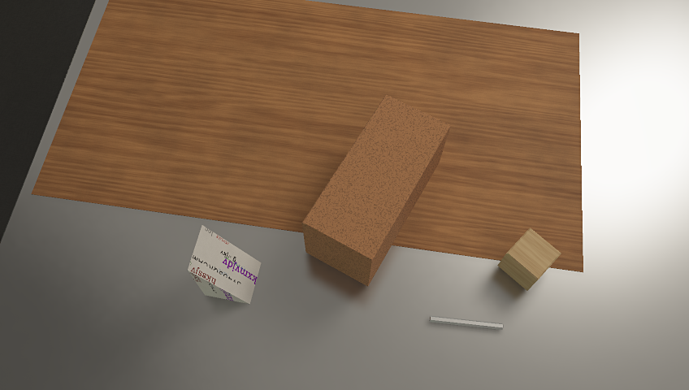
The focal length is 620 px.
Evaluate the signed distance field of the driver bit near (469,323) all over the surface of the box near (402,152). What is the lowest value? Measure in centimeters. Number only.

6.2

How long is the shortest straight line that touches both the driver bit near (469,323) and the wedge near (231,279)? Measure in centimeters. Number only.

16.2

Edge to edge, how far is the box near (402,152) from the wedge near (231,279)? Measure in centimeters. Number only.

4.3

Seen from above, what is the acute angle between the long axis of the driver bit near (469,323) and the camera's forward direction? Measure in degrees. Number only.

85

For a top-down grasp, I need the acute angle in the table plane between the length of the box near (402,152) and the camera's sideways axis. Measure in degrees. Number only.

60

